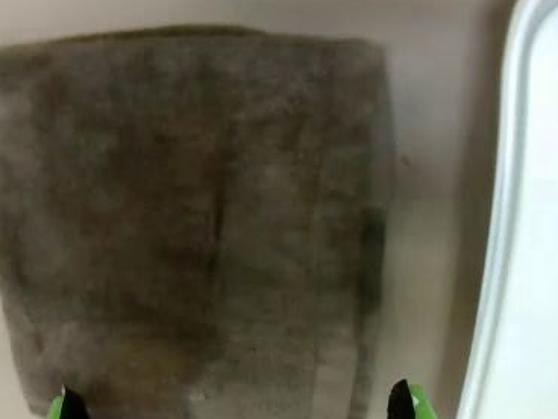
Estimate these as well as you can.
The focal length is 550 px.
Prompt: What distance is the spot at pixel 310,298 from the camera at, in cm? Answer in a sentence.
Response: I'd estimate 20.5 centimeters.

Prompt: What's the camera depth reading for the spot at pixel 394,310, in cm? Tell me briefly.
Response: 21.9 centimeters or so.

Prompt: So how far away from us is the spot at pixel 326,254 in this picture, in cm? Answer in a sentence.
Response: I'd say 20.2 centimeters.

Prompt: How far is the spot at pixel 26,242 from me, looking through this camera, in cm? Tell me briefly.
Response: 22.0 centimeters from the camera.

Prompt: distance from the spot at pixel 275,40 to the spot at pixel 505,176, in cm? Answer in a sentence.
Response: It comes to 9.1 centimeters.

